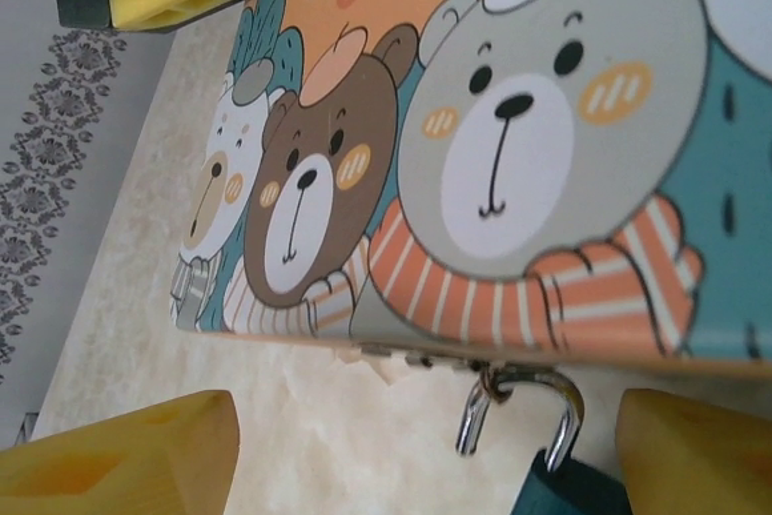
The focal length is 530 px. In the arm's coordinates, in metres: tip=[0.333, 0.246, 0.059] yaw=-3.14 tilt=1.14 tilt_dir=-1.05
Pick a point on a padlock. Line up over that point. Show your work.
Padlock: at (565, 495)
Where the gripper would land: (574, 429)
Gap right in the image: about 0.009 m
Gap up in the image: about -0.013 m
Image right, in the arm's axes = (cos(yaw), sin(yaw)) = (cos(-3.14), sin(-3.14)) = (-1.000, -0.002)
Image up, in the arm's axes = (-sin(yaw), cos(yaw)) = (0.002, -1.000)
Move = gap right * image right + gap up * image up = 0.009 * (-1.000, -0.002) + (-0.013) * (0.002, -1.000) = (-0.009, 0.013) m
New position = tip + move = (0.333, 0.246) + (-0.009, 0.013) = (0.324, 0.259) m
Length of the move = sqrt((-0.009)^2 + 0.013^2) = 0.016 m
Lined up before the move (within 0.02 m)? 0.016 < 0.02, so yes
